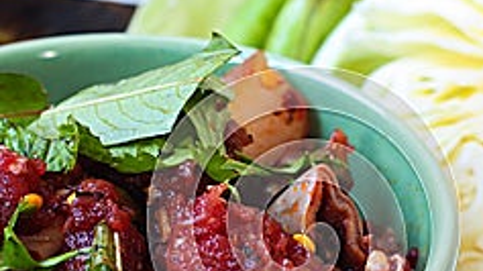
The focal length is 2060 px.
(1) how long the basil leaf located at (137,98) in real life
Roughly is fine.
Solution: About 0.05 m.
(2) For this image, determine the depth of the green herb garnish located at (104,257). Roughly is fine.
Solution: About 0.44 m.
